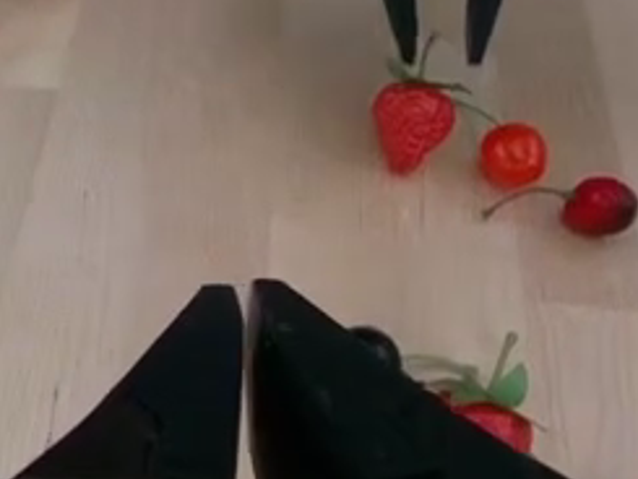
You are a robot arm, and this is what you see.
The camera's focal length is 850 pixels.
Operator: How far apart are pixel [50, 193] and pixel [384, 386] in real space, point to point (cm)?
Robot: 26.4
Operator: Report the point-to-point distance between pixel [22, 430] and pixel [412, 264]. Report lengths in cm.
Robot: 15.4
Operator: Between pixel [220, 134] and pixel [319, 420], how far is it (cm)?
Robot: 28.3
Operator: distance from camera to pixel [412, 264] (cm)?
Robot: 33.0
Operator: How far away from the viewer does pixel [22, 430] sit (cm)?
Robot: 26.7
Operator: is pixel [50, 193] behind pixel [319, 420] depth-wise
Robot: Yes.
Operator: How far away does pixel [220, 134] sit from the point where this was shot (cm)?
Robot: 34.8
